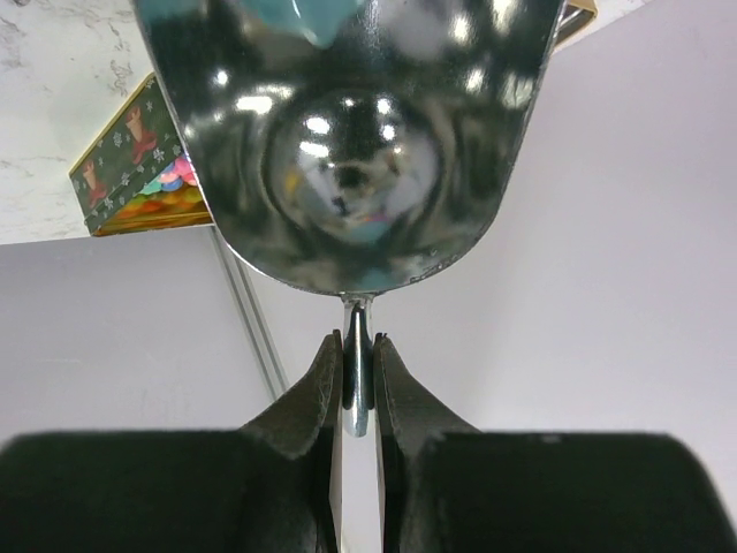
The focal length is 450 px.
Range to the point at (645, 226), in centimetres? Tell me briefly. 49.0 cm, roughly.
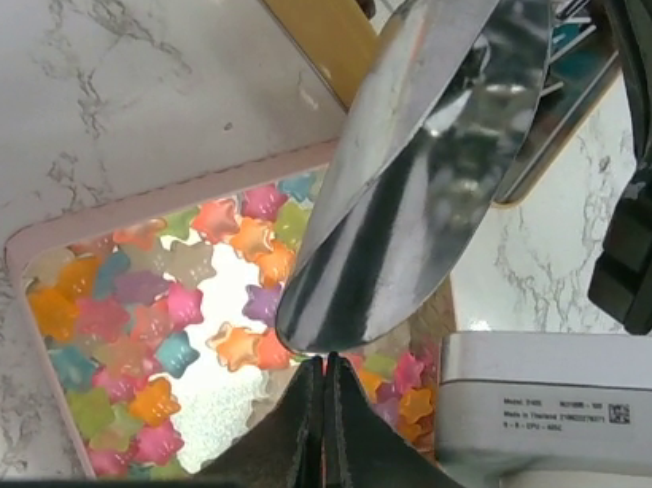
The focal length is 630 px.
Range to the point at (16, 423), in centimetres? Tell me briefly. 24.7 cm, roughly.
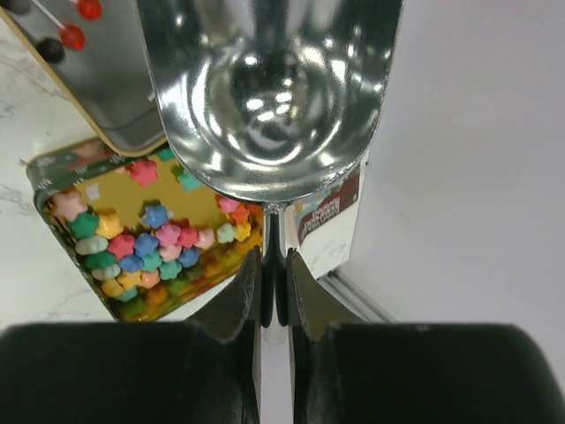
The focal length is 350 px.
Range to the point at (537, 228), in centimetres? Tell me briefly. 34.2 cm, roughly.
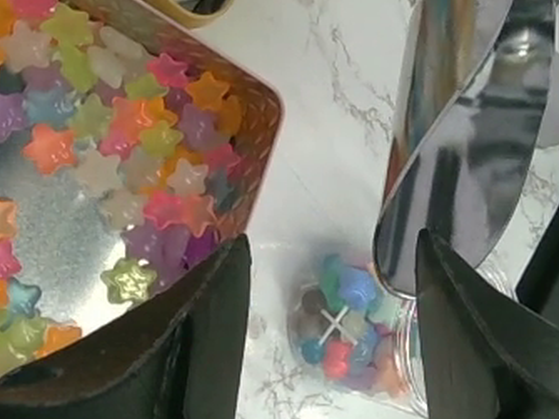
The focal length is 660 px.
Range to the point at (224, 167), in centimetres? Tell me briefly. 33.3 cm, roughly.
